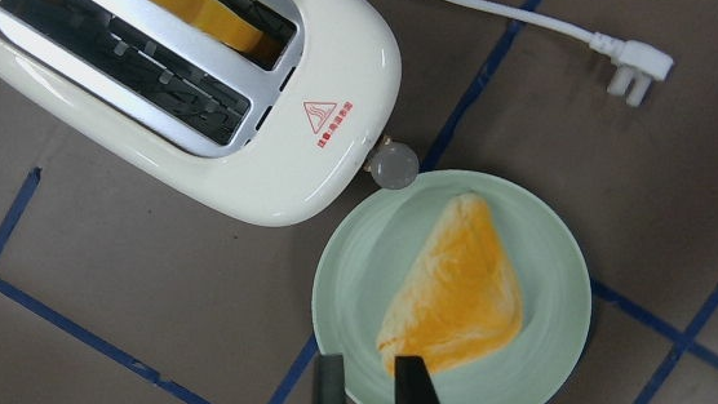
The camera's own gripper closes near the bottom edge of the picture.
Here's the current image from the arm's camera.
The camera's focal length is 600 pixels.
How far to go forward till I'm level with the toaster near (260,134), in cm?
13.3 centimeters
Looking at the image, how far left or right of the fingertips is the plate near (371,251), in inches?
Right: 0.9 inches
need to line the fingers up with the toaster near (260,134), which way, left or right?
Left
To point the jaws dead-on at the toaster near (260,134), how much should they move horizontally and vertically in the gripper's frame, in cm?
Left: 4.3 centimeters, then up: 6.7 centimeters
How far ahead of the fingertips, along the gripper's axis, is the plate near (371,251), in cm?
28.5 centimeters
